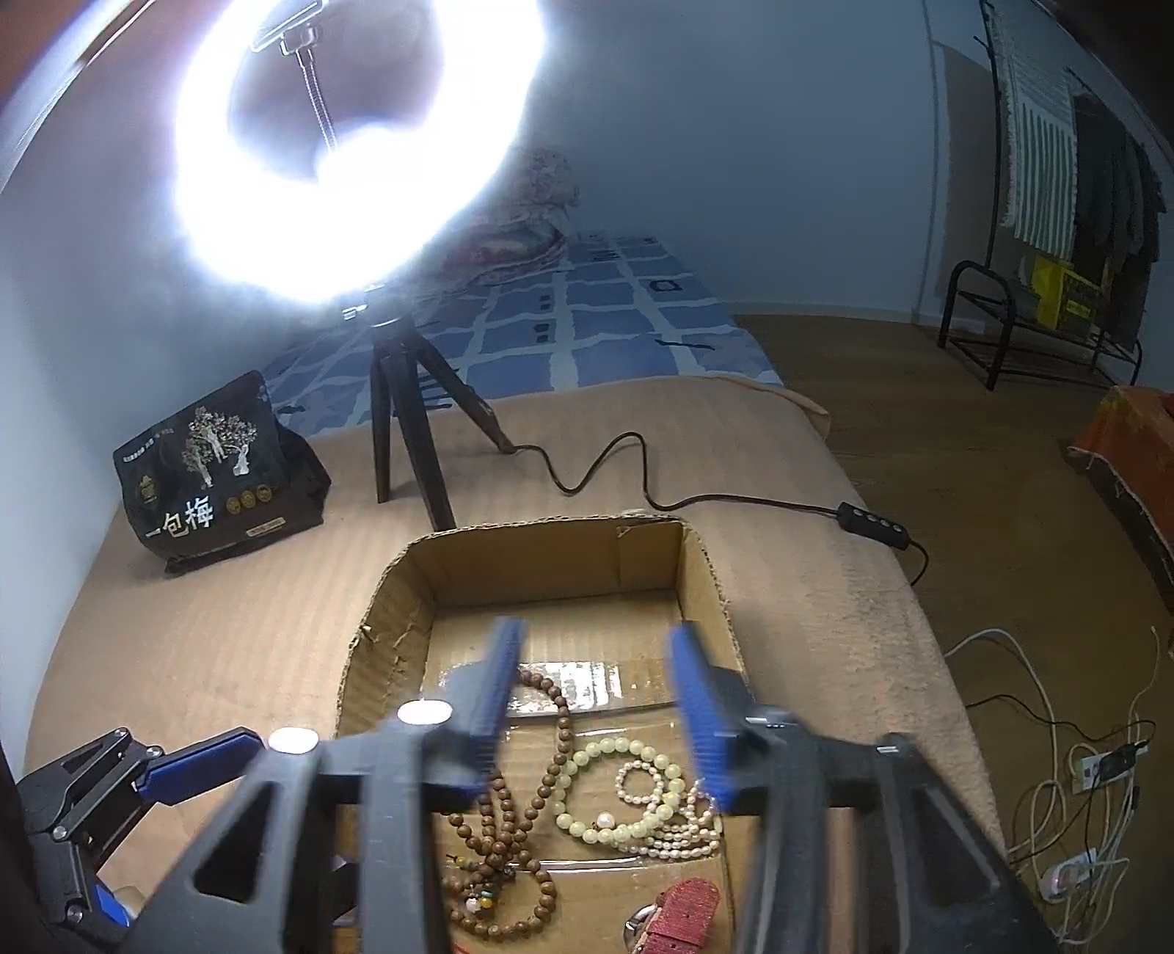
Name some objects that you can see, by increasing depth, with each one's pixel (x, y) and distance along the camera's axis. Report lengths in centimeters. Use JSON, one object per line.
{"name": "brown bead necklace", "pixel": [500, 847], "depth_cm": 16.4}
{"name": "pearl necklace", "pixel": [671, 828], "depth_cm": 17.2}
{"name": "cardboard box", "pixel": [599, 599], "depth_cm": 27.5}
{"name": "blue bed sheet", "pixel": [615, 309], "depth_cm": 71.9}

